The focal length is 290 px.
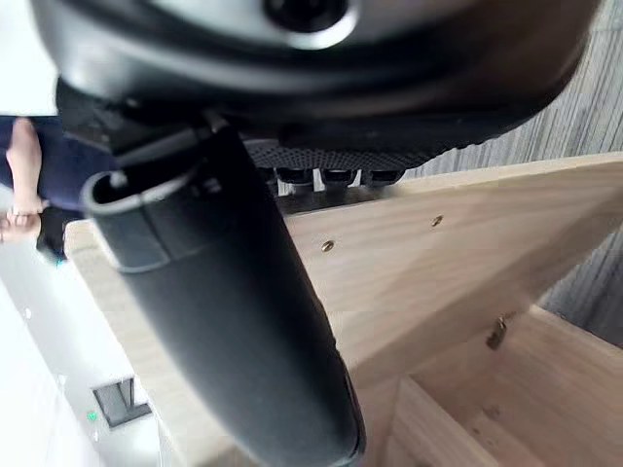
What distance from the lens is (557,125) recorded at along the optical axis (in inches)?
25.34

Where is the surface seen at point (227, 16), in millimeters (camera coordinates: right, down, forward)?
(-13, -32, 43)

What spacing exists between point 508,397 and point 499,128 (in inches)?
25.08

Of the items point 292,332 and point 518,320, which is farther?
point 518,320

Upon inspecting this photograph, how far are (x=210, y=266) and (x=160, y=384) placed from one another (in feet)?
0.51

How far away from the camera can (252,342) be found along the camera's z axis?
6.4 centimetres

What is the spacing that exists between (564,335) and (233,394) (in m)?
0.62

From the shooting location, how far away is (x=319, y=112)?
0.06 m

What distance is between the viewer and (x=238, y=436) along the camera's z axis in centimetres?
7.6

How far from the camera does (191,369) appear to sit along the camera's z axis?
0.214 feet

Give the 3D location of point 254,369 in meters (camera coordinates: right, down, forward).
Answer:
(-0.014, 0.030, 0.066)

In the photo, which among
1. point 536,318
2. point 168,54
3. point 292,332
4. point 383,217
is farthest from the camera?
point 536,318

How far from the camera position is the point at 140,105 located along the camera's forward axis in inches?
2.08

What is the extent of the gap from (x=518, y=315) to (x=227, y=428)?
533 mm

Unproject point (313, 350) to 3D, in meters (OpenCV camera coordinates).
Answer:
(-0.001, 0.029, 0.074)

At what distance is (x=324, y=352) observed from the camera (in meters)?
0.08

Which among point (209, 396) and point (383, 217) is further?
point (383, 217)

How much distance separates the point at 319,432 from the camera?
8.0 cm

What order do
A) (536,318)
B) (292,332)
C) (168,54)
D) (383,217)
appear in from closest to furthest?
(168,54)
(292,332)
(383,217)
(536,318)

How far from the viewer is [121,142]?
52 mm

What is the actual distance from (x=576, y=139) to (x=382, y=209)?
73.6 centimetres

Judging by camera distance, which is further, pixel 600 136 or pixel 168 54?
pixel 600 136

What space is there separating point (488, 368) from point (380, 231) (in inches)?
20.96
